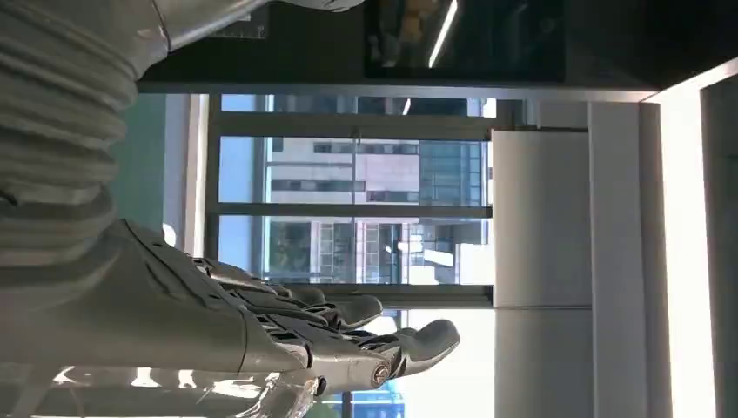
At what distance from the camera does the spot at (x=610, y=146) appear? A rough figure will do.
Close to 2.7m.

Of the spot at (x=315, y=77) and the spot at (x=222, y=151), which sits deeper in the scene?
The spot at (x=222, y=151), it's more distant.

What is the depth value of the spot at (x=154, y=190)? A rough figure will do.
Estimated at 0.8m.

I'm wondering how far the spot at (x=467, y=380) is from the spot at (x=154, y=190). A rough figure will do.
I get 2.8m.

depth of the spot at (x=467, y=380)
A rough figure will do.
2.9m.

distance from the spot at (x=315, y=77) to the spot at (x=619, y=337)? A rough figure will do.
roughly 3.0m

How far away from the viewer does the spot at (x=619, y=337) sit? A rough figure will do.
The camera is 2.6m from the spot at (x=619, y=337).

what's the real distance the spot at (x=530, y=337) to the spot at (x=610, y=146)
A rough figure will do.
Around 1.5m, point to point.

